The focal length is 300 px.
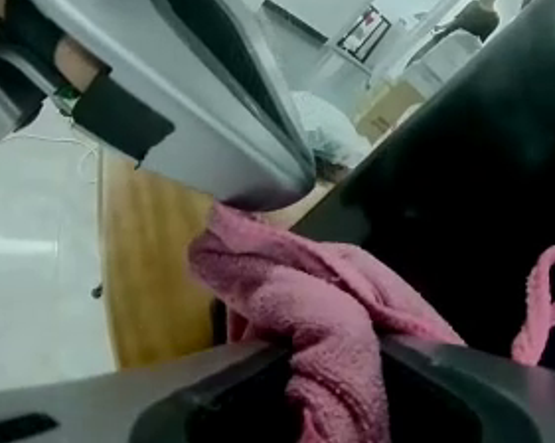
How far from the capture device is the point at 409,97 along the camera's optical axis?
1724 millimetres

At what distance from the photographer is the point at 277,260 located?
0.387ft

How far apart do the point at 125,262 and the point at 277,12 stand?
11.297 feet

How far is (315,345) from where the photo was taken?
9.6cm

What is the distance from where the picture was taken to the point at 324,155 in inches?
20.10

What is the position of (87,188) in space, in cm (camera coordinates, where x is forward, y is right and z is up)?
(115.1, -77.8, 11.7)

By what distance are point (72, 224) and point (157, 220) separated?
1.03 m

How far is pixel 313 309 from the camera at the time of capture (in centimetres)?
10.2

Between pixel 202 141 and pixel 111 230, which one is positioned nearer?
pixel 202 141

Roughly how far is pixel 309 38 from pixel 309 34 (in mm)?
78

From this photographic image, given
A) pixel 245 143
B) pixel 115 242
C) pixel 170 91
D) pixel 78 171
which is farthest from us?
pixel 78 171

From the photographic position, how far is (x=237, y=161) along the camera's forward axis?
104mm

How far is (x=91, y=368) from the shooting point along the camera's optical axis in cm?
88.7

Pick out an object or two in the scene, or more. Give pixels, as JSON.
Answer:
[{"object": "cloth", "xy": [299, 279]}]

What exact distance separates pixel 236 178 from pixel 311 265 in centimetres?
4.3

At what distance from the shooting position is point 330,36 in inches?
124.82

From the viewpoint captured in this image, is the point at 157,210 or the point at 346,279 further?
the point at 157,210

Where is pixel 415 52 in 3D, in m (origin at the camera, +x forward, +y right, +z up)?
(2.852, 1.550, 1.952)
